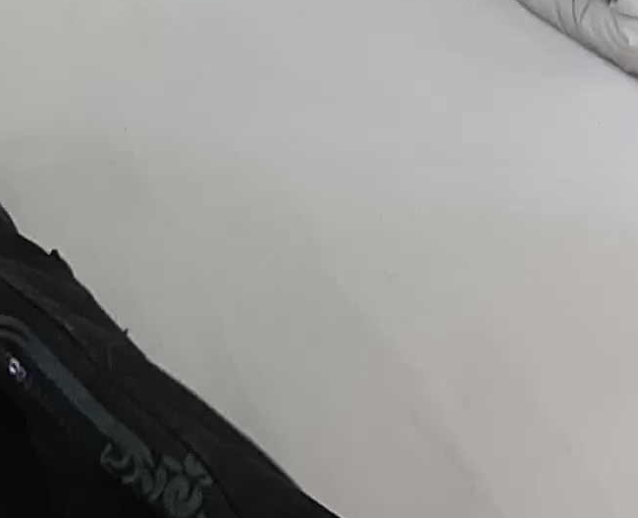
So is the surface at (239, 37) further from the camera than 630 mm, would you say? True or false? False.
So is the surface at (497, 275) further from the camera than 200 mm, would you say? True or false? True.
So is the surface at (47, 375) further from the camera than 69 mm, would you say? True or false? True.
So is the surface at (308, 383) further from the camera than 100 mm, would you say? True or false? True.
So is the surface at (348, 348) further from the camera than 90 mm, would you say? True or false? True.
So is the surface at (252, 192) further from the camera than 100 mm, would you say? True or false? True.
